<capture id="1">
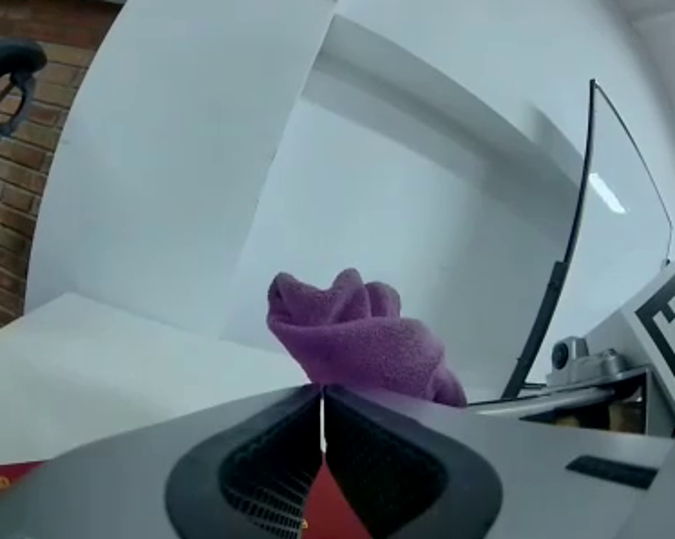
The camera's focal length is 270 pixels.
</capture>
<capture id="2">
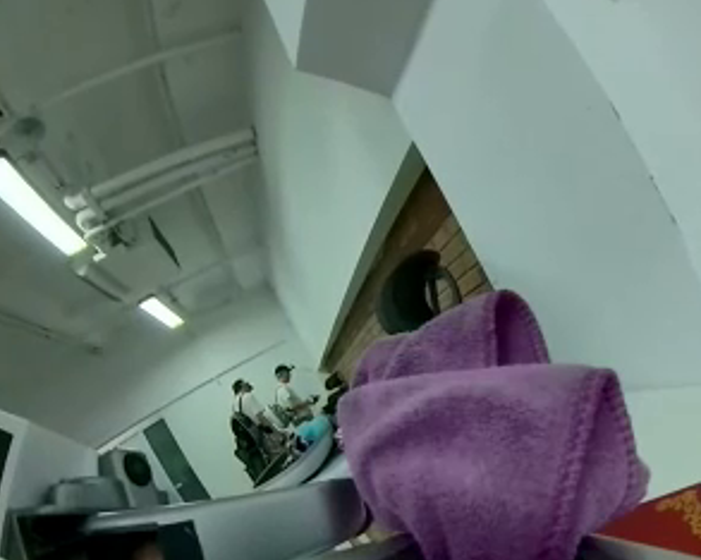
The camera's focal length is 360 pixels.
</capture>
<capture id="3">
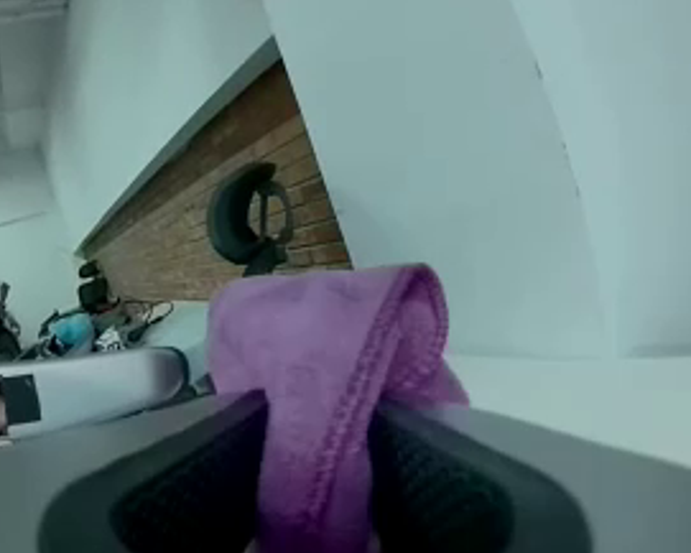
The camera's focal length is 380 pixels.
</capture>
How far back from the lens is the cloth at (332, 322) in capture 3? roughly 4.4 inches
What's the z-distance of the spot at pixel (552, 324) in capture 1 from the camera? roughly 23.1 inches
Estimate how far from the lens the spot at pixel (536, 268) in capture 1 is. roughly 37.0 inches
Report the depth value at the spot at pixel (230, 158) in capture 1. roughly 16.6 inches
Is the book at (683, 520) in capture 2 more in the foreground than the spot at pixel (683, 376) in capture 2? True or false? true
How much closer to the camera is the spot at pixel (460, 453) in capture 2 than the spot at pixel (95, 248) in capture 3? 127.6 inches
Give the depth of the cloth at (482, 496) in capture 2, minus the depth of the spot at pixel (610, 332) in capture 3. -13.6 inches
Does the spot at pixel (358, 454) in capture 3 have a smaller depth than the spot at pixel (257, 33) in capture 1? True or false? true
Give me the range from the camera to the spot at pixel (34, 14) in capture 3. roughly 61.8 inches
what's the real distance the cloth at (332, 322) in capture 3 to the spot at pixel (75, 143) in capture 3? roughly 119.0 inches
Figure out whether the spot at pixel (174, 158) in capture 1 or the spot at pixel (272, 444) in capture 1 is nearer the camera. the spot at pixel (272, 444) in capture 1
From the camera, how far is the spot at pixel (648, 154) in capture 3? roughly 17.4 inches
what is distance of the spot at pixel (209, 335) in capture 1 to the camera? roughly 18.4 inches
